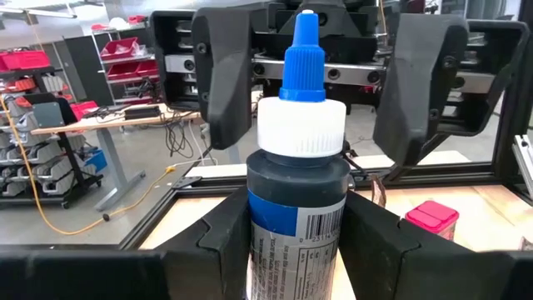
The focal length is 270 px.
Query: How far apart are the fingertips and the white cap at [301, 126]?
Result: around 4.2 cm
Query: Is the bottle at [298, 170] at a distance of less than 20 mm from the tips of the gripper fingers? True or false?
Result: false
